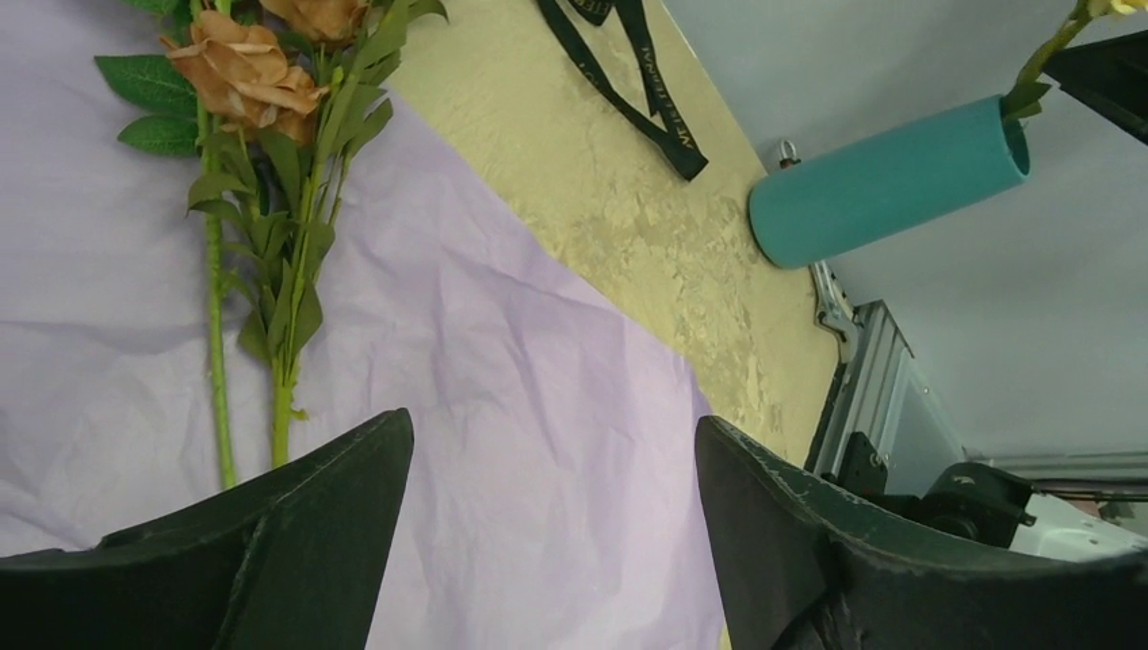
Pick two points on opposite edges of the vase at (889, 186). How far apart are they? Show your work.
True size ≈ 8.5 cm
Edge pixels: (871, 136), (905, 229)
Size in the image = √((905 - 871)² + (229 - 136)²) = 99 px
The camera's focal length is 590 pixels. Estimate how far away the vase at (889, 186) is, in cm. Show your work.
Distance from the camera = focal length · true size / size in the image = 590 · 8.5 / 99 = 50.7 cm
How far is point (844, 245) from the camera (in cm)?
54.2
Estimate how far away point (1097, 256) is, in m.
0.577
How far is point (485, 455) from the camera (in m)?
0.340
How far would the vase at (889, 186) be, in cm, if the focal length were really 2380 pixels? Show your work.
Distance from the camera = focal length · true size / size in the image = 2380 · 8.5 / 99 = 204.3 cm
